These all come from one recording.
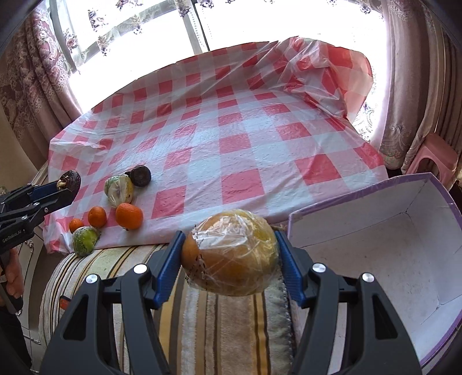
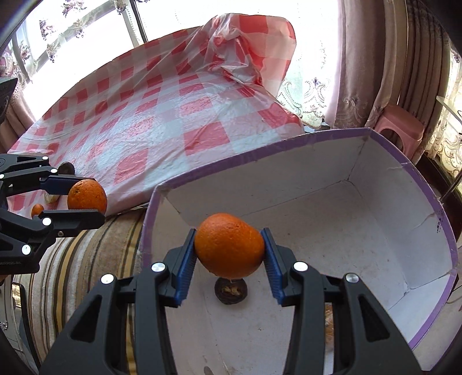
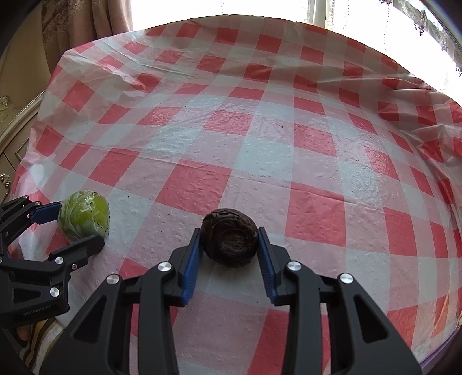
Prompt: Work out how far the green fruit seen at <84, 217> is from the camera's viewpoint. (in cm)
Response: 10.8 cm or so.

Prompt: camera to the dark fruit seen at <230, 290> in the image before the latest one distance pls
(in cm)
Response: The camera is 18.5 cm from the dark fruit seen at <230, 290> in the image before the latest one.

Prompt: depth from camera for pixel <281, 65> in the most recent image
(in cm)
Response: I'd estimate 33.4 cm.

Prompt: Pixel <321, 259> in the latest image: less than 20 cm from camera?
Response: Yes

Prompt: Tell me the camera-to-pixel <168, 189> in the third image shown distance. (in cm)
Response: Looks like 15.8 cm.

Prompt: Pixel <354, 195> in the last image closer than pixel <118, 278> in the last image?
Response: No

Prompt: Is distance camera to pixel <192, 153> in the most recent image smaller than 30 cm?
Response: Yes

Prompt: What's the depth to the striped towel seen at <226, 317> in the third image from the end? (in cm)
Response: It's roughly 12.9 cm from the lens.

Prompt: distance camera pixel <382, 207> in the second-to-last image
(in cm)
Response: Around 20.4 cm.

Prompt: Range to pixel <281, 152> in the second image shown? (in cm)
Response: Depth: 19.7 cm.

